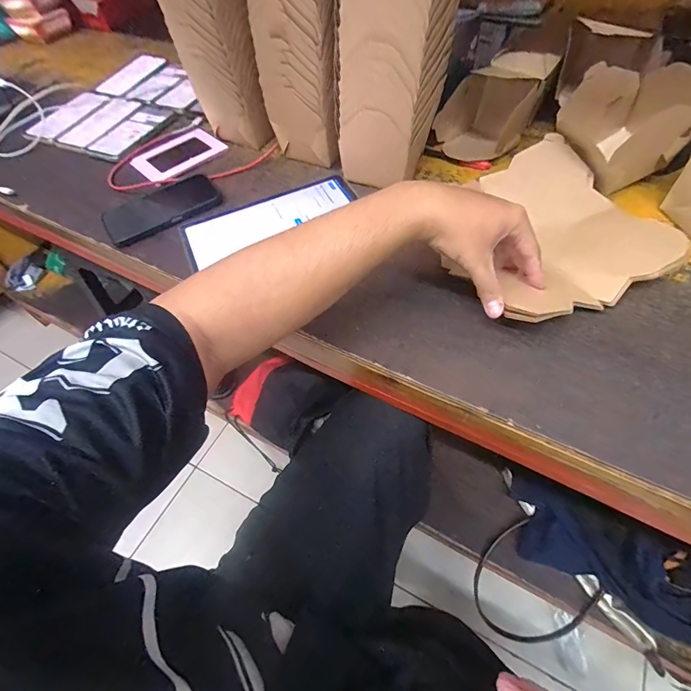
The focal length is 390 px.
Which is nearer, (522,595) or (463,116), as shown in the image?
(463,116)

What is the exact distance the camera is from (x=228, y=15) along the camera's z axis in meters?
0.50

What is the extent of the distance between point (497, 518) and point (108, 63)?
4.327ft

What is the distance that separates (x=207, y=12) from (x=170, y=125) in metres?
0.28

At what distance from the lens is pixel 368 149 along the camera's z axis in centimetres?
56.4

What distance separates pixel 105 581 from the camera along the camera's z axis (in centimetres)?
20.0

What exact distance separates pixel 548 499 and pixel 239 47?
38.21 inches

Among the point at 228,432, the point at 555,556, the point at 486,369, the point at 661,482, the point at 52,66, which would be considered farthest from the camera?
the point at 228,432

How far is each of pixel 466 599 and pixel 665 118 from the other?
38.11 inches

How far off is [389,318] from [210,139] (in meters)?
0.48

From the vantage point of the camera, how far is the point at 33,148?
692 millimetres

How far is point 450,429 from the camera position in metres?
0.46

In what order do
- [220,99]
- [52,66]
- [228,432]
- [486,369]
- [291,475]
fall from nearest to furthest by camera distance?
[486,369]
[291,475]
[220,99]
[52,66]
[228,432]

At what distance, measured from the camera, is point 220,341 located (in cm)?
33.4

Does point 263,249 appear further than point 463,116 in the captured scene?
No

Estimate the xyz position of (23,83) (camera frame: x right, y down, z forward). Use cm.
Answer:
(-66.1, -53.7, 79.0)

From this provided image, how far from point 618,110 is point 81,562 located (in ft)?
2.42

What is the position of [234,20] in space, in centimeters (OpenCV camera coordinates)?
(-14.5, -42.5, 50.4)

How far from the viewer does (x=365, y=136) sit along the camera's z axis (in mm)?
545

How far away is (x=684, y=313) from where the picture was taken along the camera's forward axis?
0.41m

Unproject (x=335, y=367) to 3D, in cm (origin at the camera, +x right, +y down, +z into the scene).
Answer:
(-1.2, 2.7, 46.7)

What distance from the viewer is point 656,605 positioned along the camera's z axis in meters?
0.67

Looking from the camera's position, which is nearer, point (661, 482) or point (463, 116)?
point (661, 482)
